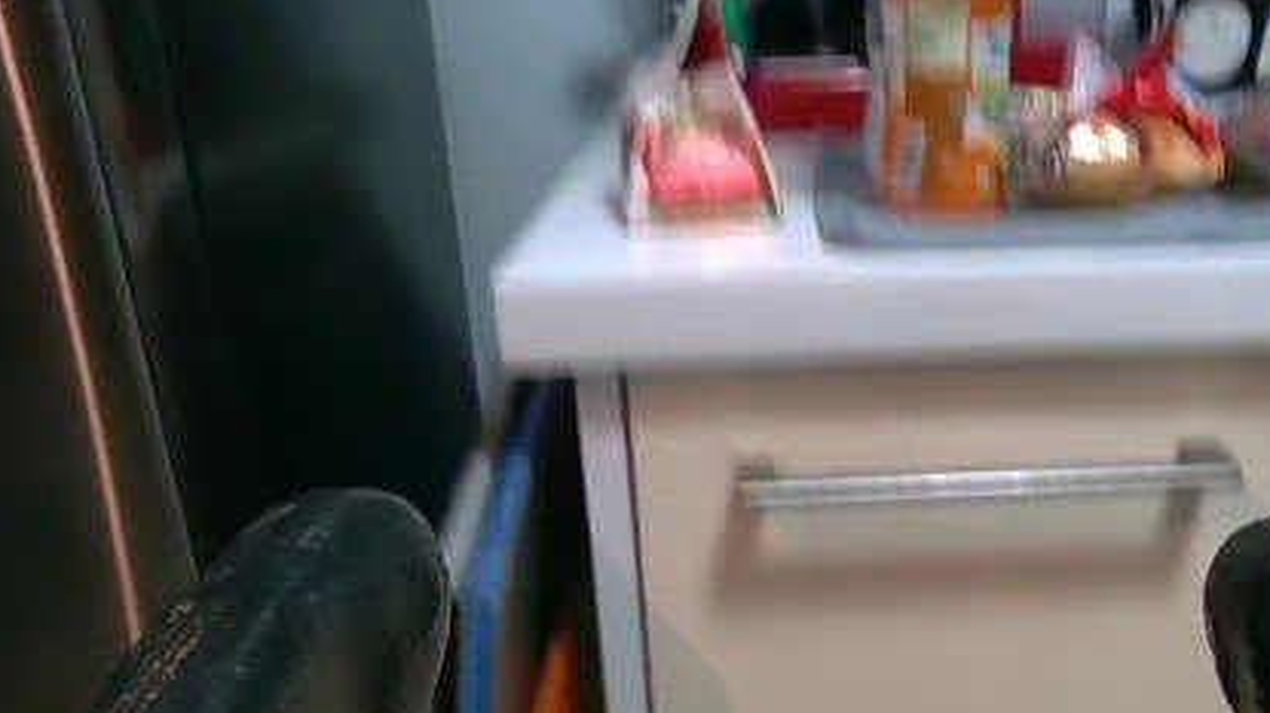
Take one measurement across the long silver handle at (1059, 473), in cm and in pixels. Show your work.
True size ≈ 21.2 cm
Endpoints: (738, 487), (1240, 466)
Size in the image = √((1240 − 738)² + (487 − 466)²) = 502 px
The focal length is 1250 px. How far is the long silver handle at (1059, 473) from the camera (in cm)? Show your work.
Depth = focal length × true size ÷ size in the image = 1250 × 21.2 ÷ 502 = 52.8 cm
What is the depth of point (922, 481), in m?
0.528
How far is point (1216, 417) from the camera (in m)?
0.524
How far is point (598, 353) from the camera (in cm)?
50.6
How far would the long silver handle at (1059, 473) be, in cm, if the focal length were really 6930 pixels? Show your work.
Depth = focal length × true size ÷ size in the image = 6930 × 21.2 ÷ 502 = 292.7 cm
